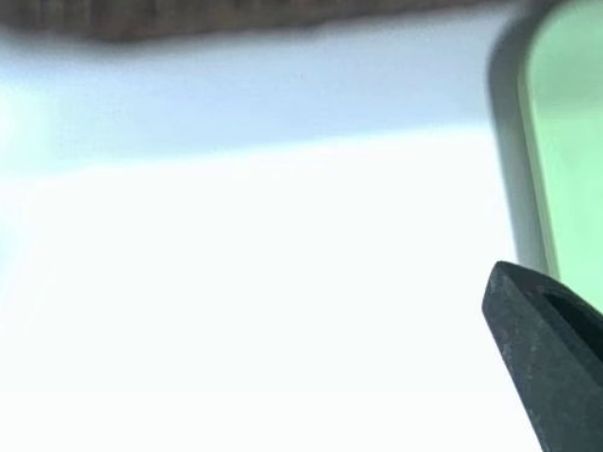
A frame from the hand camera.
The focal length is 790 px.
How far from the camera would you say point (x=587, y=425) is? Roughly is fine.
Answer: 104 mm
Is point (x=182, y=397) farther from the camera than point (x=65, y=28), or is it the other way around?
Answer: Point (x=182, y=397)
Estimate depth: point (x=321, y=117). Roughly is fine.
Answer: 334 mm
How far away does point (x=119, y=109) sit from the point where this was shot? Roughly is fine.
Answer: 320 mm
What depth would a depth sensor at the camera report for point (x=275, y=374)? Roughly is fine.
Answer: 308 mm
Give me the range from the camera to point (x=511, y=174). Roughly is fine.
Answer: 342 mm
